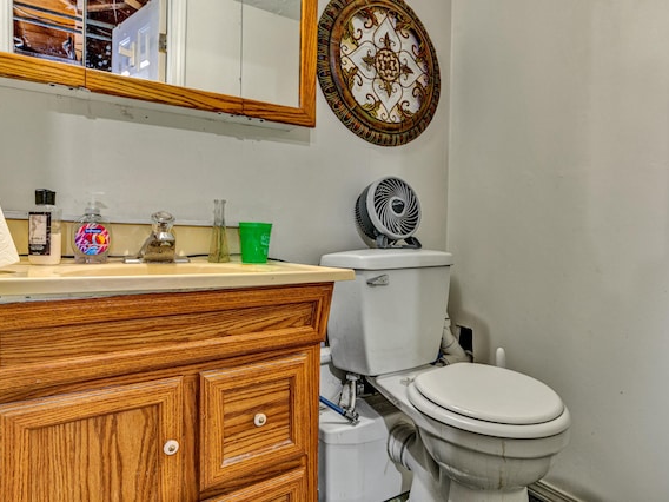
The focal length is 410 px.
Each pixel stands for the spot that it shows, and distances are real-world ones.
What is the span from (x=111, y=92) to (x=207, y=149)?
28 cm

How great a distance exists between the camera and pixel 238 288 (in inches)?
30.0

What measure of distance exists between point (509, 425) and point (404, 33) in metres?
1.44

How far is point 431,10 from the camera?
5.64 ft

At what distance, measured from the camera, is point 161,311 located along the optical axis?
2.26 ft

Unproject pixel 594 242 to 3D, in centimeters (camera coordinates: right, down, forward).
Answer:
(81, -3, 129)

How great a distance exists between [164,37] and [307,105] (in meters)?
0.44

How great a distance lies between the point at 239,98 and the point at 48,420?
36.4 inches

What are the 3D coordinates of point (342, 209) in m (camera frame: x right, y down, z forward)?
(0.03, -0.15, 1.48)

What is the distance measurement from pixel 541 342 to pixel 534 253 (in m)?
0.31

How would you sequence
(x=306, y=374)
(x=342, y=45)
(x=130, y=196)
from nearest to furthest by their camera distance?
(x=306, y=374) < (x=130, y=196) < (x=342, y=45)

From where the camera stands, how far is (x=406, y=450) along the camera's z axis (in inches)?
48.4

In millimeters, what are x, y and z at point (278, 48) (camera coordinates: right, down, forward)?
(-177, -639, 1290)

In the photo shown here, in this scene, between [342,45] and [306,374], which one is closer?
[306,374]

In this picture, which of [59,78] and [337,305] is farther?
[337,305]

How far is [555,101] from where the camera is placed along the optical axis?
140 centimetres

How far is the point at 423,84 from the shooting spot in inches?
66.2

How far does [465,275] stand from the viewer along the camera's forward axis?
66.5 inches

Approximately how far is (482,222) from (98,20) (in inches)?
55.6

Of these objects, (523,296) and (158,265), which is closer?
(158,265)

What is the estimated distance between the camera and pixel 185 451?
720mm

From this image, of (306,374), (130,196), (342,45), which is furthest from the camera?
(342,45)

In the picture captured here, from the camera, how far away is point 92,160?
1.05m
